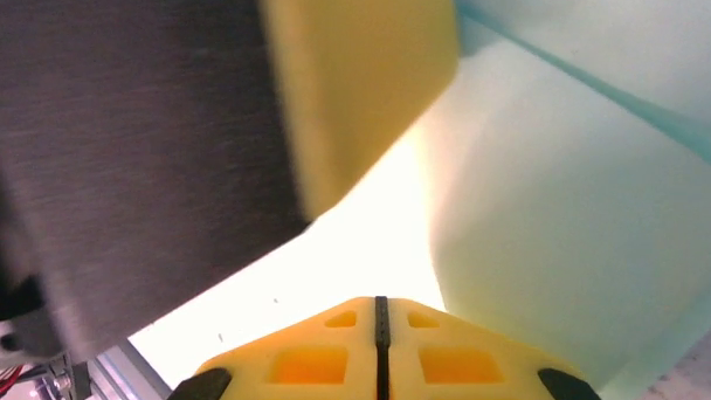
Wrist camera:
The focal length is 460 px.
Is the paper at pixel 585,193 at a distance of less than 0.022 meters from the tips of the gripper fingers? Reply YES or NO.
NO
